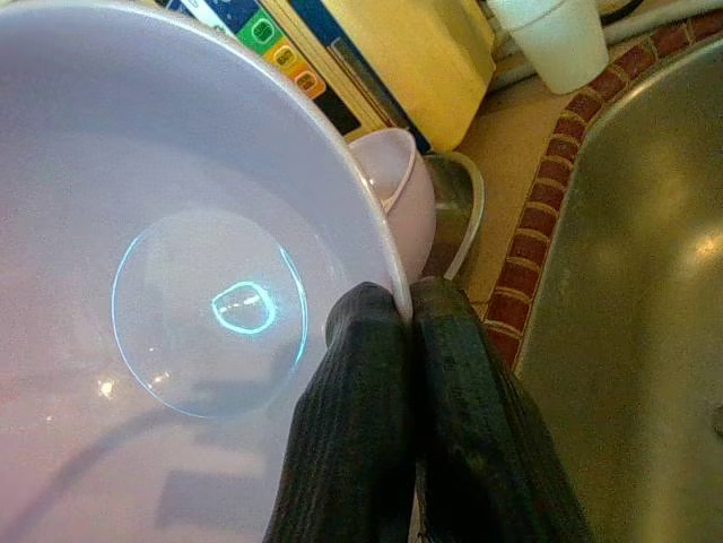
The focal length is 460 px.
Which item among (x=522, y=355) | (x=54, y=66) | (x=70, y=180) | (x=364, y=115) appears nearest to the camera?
(x=54, y=66)

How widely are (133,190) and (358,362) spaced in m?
0.100

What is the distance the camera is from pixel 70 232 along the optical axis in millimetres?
135

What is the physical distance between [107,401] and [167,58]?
0.109 m

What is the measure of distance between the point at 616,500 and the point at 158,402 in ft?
0.733

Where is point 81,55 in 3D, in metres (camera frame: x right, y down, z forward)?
(-0.062, -0.046, 0.099)

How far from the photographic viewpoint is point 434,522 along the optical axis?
0.206ft

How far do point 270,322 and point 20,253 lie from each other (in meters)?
0.076

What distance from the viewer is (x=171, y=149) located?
123 mm

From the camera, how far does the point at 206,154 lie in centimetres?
12.1

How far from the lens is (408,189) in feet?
0.696

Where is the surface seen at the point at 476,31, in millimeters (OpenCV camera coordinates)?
(84, -175, 335)

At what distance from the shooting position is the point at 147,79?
0.104 m

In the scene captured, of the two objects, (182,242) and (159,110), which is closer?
(159,110)

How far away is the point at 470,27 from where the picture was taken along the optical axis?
32.8cm

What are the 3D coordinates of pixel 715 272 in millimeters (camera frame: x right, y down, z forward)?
(232, 4, 295)

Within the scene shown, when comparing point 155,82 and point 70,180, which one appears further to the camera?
point 70,180

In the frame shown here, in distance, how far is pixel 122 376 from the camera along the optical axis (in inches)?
5.73

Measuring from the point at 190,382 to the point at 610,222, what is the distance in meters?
0.250

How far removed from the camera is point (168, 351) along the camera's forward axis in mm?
144

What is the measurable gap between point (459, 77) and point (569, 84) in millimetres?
70

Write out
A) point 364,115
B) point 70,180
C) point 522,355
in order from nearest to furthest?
point 70,180 → point 522,355 → point 364,115

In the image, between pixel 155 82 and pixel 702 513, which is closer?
pixel 155 82
